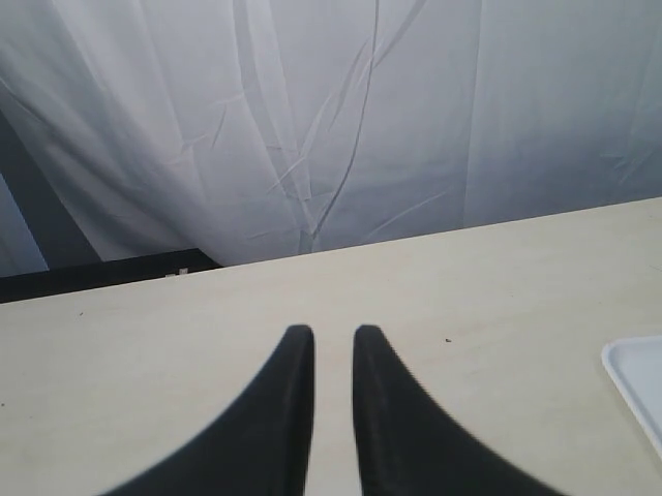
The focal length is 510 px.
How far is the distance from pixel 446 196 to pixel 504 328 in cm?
32.0

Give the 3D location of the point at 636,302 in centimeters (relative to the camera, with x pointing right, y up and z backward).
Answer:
(33.0, -8.3, -55.3)

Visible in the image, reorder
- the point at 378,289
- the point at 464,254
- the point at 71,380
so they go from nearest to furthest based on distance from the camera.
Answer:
the point at 71,380, the point at 378,289, the point at 464,254

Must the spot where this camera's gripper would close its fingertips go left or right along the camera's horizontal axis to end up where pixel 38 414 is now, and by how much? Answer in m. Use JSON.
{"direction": "left", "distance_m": 0.270}

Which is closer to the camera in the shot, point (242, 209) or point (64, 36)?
point (64, 36)

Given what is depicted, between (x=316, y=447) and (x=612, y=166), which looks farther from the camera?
(x=612, y=166)

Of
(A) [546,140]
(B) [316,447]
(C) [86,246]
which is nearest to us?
(B) [316,447]

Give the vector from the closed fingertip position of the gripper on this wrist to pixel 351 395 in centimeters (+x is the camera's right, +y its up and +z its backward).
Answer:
(1.9, -12.6, -35.5)

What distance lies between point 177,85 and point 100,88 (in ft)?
0.317

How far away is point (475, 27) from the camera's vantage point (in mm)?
661

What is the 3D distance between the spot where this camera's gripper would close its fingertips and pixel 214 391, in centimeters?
40.4

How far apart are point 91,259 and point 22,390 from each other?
0.501m

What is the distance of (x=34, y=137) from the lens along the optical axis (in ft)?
2.514

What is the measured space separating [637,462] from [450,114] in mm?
479

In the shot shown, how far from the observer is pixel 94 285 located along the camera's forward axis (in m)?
0.949

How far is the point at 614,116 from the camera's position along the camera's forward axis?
764 mm

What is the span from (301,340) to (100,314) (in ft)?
1.798

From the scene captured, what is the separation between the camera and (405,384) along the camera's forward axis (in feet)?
0.292

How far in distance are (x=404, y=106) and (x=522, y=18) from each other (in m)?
0.183

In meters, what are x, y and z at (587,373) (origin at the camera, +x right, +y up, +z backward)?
(0.239, -0.138, -0.478)

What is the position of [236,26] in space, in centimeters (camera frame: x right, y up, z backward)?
(-11.3, 24.1, -62.2)

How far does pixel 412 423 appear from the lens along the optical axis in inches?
3.03

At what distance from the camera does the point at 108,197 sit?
0.841m

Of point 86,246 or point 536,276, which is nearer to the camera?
point 536,276

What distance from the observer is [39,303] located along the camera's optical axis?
1.988 ft

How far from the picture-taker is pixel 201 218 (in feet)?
2.610

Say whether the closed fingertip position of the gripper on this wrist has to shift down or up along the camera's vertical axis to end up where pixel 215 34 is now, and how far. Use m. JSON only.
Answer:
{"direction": "up", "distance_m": 0.264}
